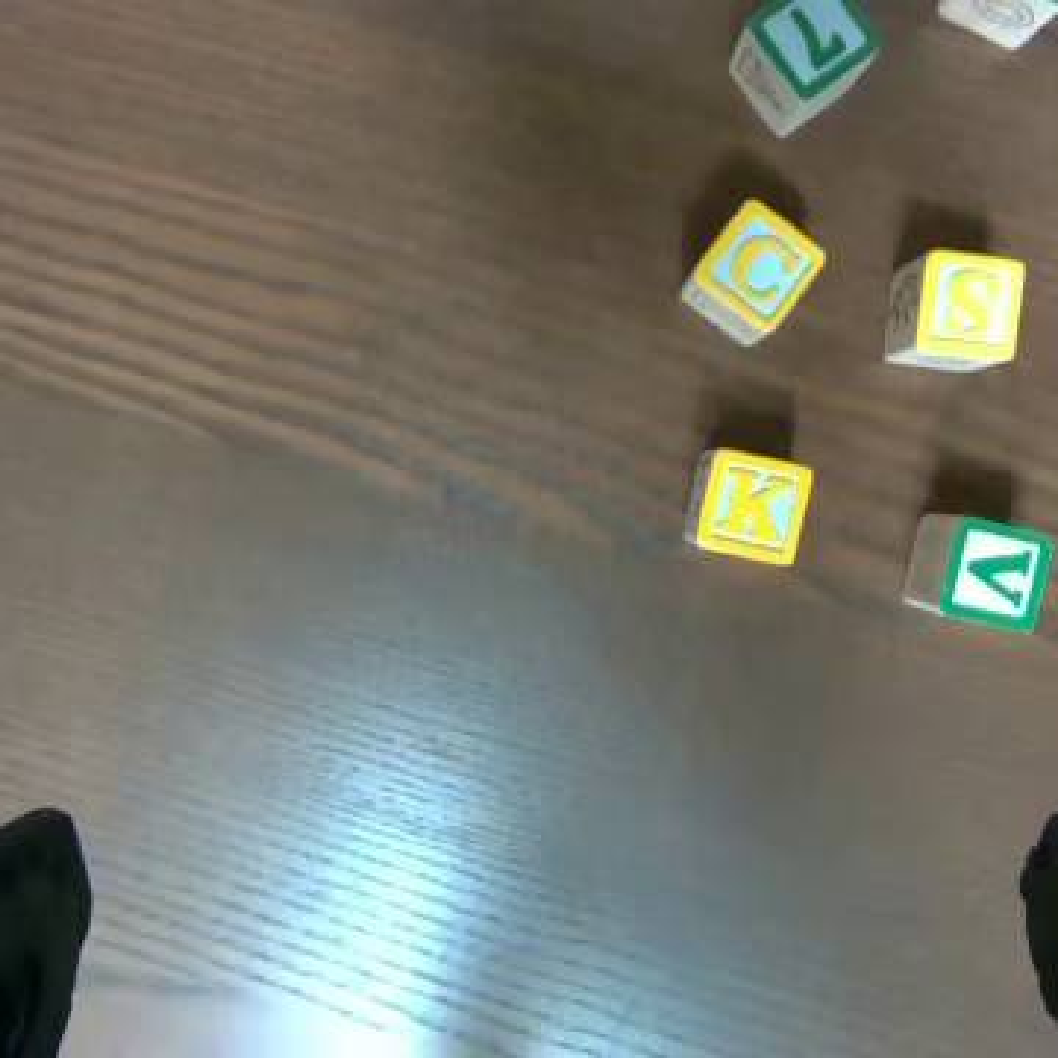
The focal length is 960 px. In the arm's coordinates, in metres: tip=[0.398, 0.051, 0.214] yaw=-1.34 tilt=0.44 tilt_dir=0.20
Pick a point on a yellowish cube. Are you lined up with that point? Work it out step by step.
Yellowish cube: pixel (759, 268)
Going straight down, the gripper lands at: (533, 621)
Gap right in the image ~ 0.066 m
Gap up in the image ~ 0.109 m
Image right, in the arm's axes = (cos(yaw), sin(yaw)) = (cos(-1.34), sin(-1.34)) = (0.229, -0.973)
Image up, in the arm's axes = (-sin(yaw), cos(yaw)) = (0.973, 0.229)
Move = gap right * image right + gap up * image up = 0.066 * (0.229, -0.973) + 0.109 * (0.973, 0.229) = (0.121, -0.039) m
New position = tip + move = (0.398, 0.051) + (0.121, -0.039) = (0.519, 0.012) m
Distance to move = sqrt(0.121**2 + (-0.039)**2) = 0.127 m
Lined up (within 0.02 m)? 0.127 >= 0.02, so no
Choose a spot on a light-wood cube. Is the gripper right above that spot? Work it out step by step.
Light-wood cube: pixel (956, 304)
Going straight down, the gripper lands at: (533, 621)
Gap right in the image ~ 0.125 m
Gap up in the image ~ 0.099 m
Image right, in the arm's axes = (cos(yaw), sin(yaw)) = (cos(-1.34), sin(-1.34)) = (0.229, -0.973)
Image up, in the arm's axes = (-sin(yaw), cos(yaw)) = (0.973, 0.229)
Move = gap right * image right + gap up * image up = 0.125 * (0.229, -0.973) + 0.099 * (0.973, 0.229) = (0.125, -0.099) m
New position = tip + move = (0.398, 0.051) + (0.125, -0.099) = (0.523, -0.048) m
Distance to move = sqrt(0.125**2 + (-0.099)**2) = 0.159 m
Lined up (within 0.02 m)? 0.159 >= 0.02, so no
